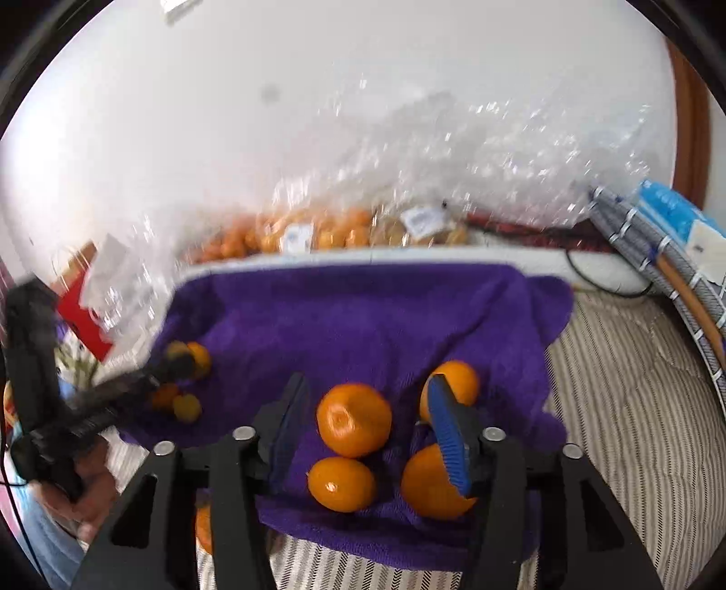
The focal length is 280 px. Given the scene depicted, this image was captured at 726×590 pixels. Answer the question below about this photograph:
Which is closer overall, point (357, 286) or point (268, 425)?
point (268, 425)

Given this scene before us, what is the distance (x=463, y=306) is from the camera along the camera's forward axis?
0.686 feet

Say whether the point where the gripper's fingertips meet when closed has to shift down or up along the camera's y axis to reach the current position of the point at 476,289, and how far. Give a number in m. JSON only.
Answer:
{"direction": "up", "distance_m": 0.051}

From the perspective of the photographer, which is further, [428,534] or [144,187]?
[144,187]

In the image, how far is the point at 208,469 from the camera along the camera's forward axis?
0.203 ft

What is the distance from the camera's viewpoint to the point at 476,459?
6.8cm

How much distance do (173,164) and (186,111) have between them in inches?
4.42

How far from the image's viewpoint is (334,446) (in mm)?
133

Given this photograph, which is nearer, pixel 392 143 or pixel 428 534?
pixel 428 534

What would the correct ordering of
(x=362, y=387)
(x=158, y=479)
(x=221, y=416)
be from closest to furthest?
(x=158, y=479) < (x=362, y=387) < (x=221, y=416)

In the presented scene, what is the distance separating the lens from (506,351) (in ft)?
0.547

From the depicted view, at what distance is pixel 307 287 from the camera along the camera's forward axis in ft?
0.875

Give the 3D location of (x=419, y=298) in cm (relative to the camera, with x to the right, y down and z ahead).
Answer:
(4.2, -0.9, 23.0)

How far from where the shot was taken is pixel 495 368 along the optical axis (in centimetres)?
16.6

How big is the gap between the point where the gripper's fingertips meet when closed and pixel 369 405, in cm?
1.7

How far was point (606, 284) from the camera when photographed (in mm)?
185

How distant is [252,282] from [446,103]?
323mm

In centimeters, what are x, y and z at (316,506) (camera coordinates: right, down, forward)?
(-2.9, 11.3, 12.9)

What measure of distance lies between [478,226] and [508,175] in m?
0.071

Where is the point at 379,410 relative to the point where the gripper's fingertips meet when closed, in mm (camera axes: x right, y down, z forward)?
(4, 17, 11)

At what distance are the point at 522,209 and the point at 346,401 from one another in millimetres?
239

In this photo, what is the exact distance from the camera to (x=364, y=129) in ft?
1.033

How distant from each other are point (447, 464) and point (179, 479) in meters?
0.083

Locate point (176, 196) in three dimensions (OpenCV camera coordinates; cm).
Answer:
(-38.5, -22.5, 43.0)

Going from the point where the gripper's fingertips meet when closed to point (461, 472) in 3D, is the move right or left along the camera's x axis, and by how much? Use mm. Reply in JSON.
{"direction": "right", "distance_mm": 26}

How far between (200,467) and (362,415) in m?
0.086

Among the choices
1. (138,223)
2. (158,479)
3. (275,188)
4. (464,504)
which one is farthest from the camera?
(275,188)
